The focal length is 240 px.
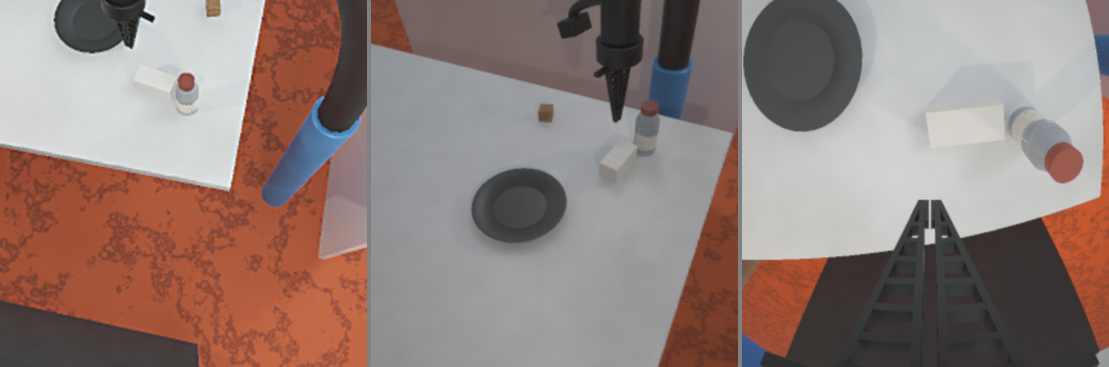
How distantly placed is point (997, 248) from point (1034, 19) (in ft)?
2.15

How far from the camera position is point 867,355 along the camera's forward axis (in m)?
0.52

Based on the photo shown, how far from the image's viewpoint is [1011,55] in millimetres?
213

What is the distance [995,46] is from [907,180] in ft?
0.60

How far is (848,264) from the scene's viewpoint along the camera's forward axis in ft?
2.81

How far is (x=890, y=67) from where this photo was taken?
0.23 m

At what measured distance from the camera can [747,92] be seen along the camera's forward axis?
0.799 ft

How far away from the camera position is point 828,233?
356mm

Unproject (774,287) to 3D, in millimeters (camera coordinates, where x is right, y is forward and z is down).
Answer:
(-1270, 1669, 934)

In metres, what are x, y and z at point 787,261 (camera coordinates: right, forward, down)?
(-0.934, 1.420, 0.559)

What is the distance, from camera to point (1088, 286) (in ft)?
4.78

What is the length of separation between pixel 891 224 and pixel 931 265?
466mm

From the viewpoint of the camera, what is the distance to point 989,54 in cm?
21.4

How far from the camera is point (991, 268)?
0.66 m

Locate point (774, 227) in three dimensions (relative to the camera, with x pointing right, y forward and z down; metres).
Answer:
(-0.263, 0.365, 0.085)
